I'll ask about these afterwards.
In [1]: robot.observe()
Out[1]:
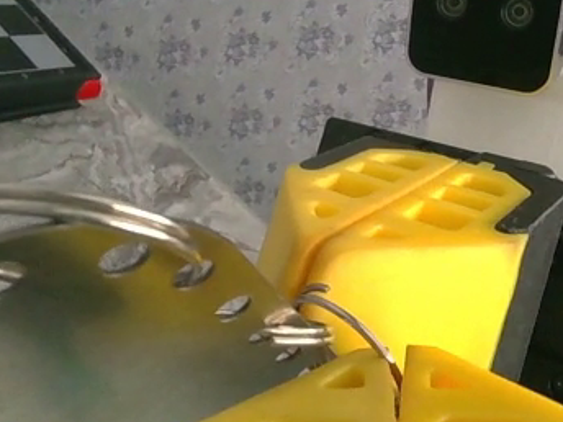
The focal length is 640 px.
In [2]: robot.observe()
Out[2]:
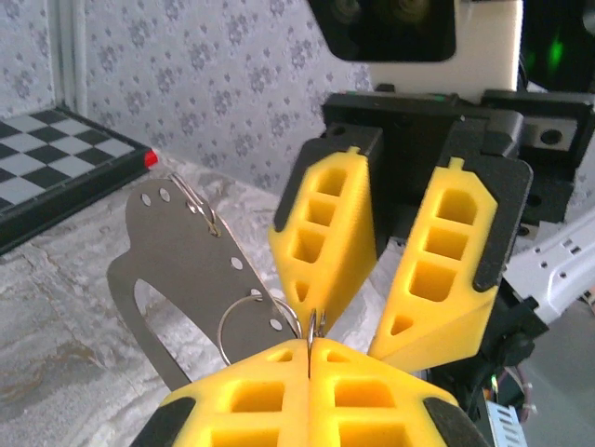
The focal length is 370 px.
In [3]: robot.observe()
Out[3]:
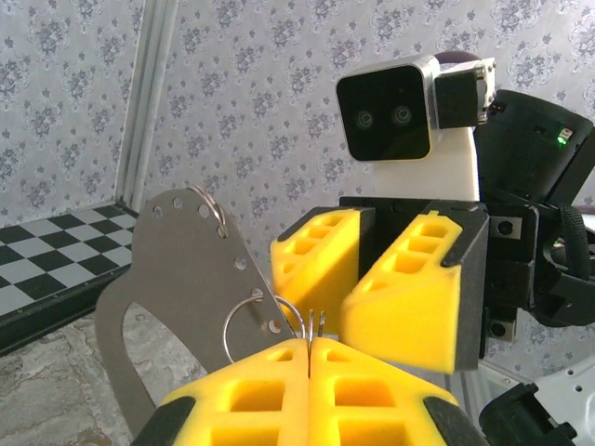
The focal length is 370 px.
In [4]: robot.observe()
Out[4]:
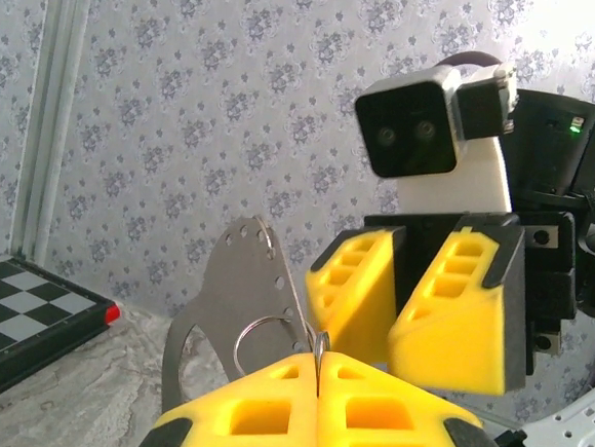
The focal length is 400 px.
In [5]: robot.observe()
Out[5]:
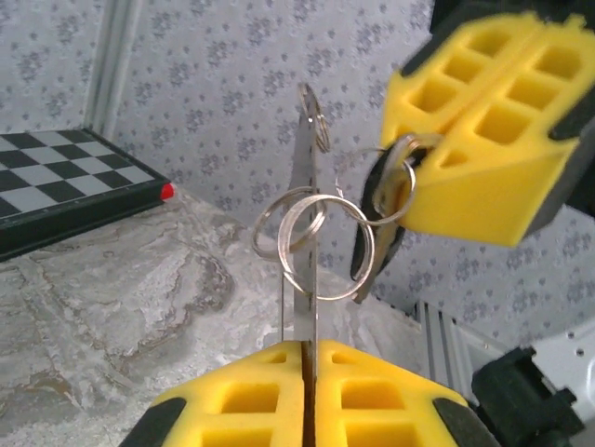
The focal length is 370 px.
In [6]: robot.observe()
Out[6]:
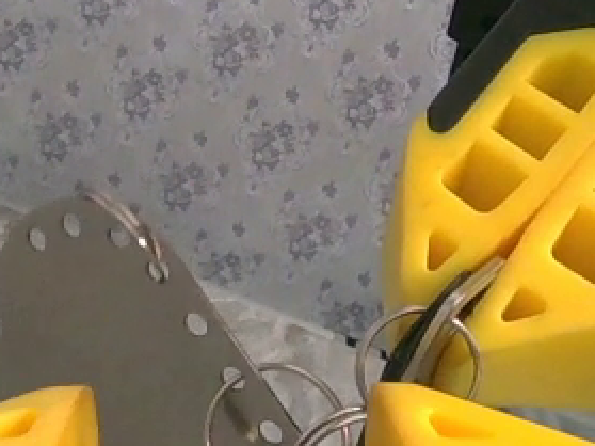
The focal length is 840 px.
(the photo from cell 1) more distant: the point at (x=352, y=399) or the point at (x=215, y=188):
point at (x=215, y=188)
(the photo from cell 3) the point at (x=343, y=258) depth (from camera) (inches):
5.9
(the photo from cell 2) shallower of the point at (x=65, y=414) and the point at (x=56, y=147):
point at (x=65, y=414)
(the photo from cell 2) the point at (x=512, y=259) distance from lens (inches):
15.2
